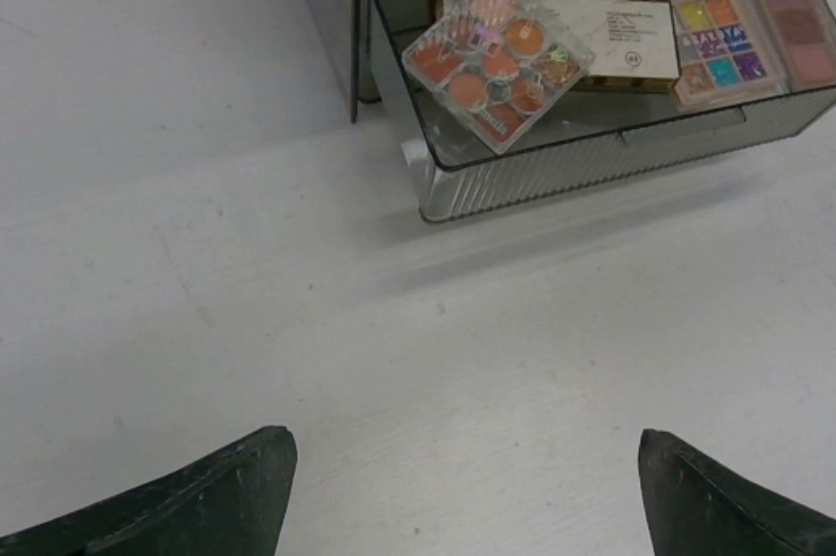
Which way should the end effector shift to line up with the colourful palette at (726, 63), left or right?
Right
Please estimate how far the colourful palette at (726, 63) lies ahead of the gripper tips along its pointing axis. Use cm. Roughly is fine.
Approx. 28 centimeters
